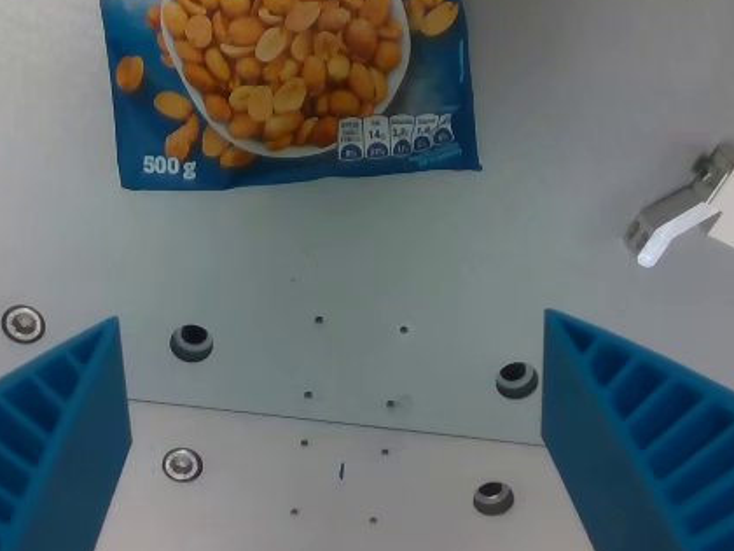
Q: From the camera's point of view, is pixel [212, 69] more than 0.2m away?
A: Yep.
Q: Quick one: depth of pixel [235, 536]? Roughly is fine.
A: ~0.48m.
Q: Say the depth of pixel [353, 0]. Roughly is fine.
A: ~0.36m.
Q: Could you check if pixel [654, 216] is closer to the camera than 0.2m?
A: Nope.
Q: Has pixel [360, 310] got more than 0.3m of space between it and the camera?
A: Yep.
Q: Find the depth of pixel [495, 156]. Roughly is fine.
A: ~0.42m.
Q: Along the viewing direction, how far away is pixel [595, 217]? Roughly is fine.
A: ~0.43m.
